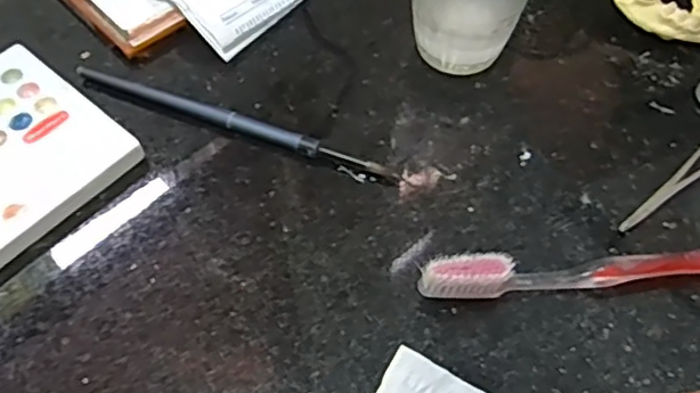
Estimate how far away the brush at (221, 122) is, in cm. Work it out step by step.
Edge pixels: (78, 68), (403, 180)
Real span across the view ≈ 16.7 cm
Span in pixels = √((403 - 78)² + (180 - 68)²) = 344 px
Focal length ≈ 660 px
Depth = focal length · real span / span in pixels = 660 · 16.7 / 344 = 32.0 cm
